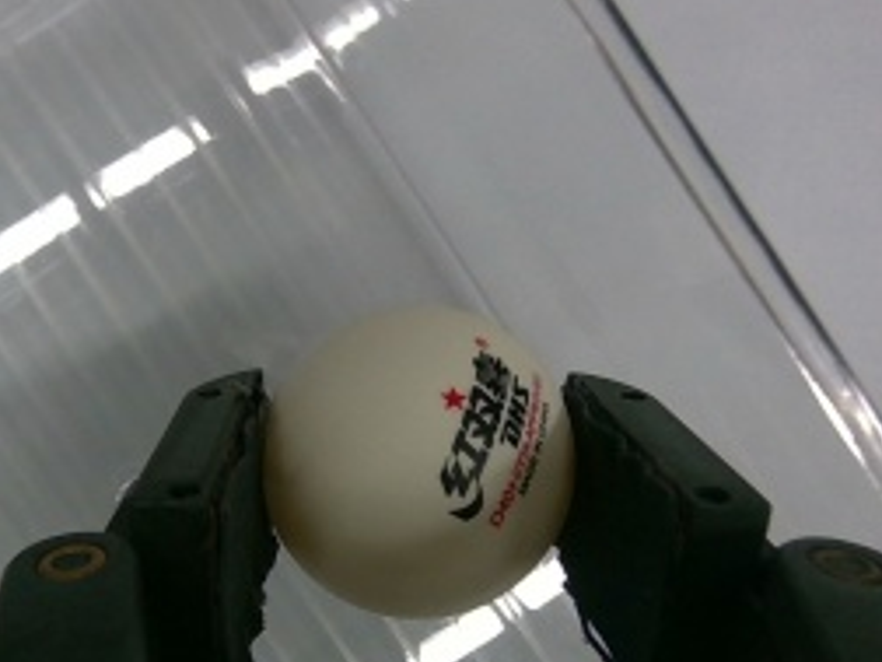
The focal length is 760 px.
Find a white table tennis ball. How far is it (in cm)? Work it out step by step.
Location: (418, 429)
Edge pixels: (267, 462), (572, 462)
Size in the image = 572 - 267 = 305 px
Actual size ~ 3.7 cm
Depth = focal length * actual size / size in the image = 760 * 3.7 / 305 = 9.2 cm
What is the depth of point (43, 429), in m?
0.15
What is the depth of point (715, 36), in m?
0.15
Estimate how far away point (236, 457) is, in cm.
8.6
